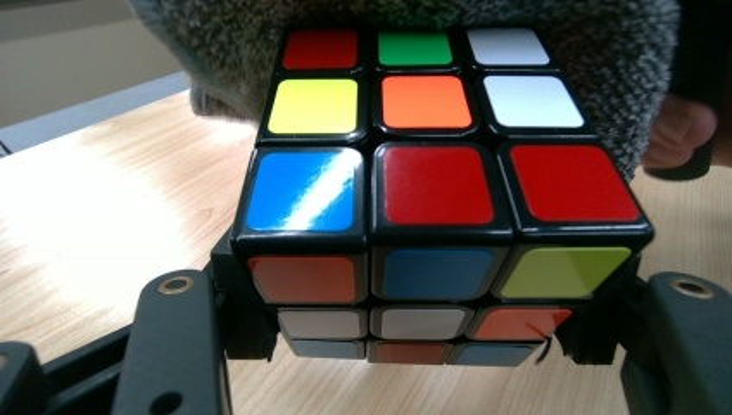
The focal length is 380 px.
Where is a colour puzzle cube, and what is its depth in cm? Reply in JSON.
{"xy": [441, 222], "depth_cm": 5.7}
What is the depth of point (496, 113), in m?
0.069
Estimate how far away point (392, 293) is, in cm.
6.8
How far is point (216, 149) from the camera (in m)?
0.365
